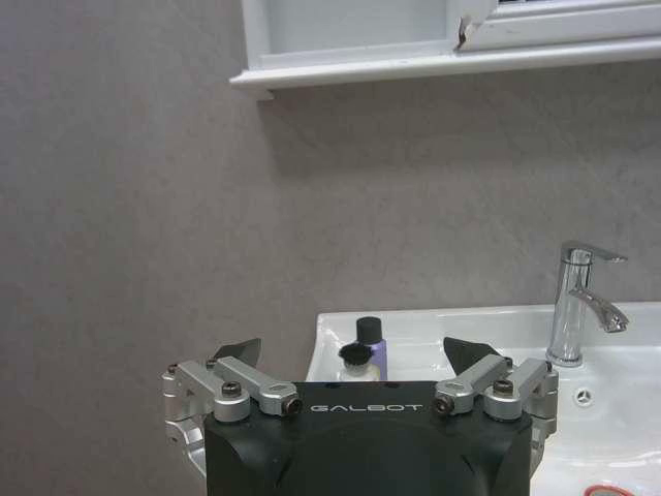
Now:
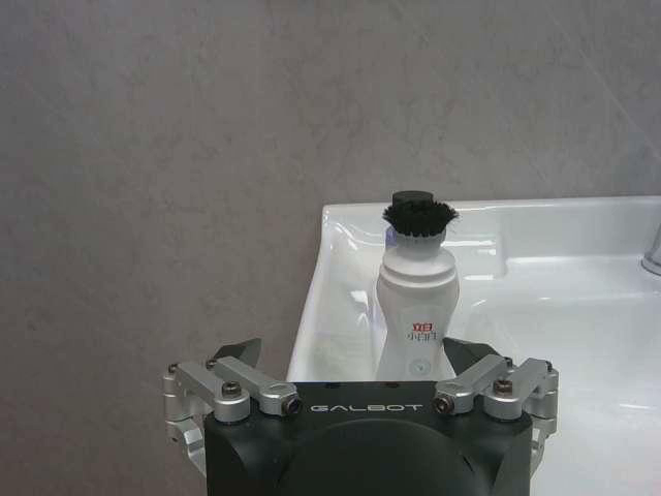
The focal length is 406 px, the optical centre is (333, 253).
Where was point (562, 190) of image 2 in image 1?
[488, 301]
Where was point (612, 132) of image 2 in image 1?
[517, 262]
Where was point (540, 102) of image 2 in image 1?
[465, 244]
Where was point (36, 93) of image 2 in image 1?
[121, 239]
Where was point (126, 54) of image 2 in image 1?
[184, 214]
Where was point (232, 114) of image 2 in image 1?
[255, 252]
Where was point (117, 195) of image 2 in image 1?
[170, 306]
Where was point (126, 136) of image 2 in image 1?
[180, 266]
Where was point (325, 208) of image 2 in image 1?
[320, 315]
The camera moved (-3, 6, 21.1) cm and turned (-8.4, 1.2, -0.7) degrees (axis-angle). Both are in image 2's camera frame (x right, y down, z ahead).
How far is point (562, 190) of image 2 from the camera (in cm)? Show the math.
Match in image 1: (488, 301)
Lens distortion: small
Without the rotation = (488, 301) rotated by (8.4, -1.2, 0.7) degrees = (477, 243)
Parallax in x = 477 - 562 = -85 px
Pixels from centre = 477 - 333 = 144 px
Depth = (focal length * move right - pixels from centre * move ahead) / parallax = (406 * (-3) - 144 * 21.1) / (-85) = (-1218 - 3038.4) / (-85) = -4256.4 / (-85) = 50.1 cm
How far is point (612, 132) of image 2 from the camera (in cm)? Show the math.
Match in image 1: (517, 262)
Lens distortion: small
Without the rotation = (517, 262) rotated by (8.4, -1.2, 0.7) degrees = (508, 205)
Parallax in x = 508 - 612 = -104 px
Pixels from centre = 508 - 333 = 175 px
Depth = (focal length * move right - pixels from centre * move ahead) / parallax = (406 * (-3) - 175 * 21.1) / (-104) = (-1218 - 3692.5) / (-104) = -4910.5 / (-104) = 47.2 cm
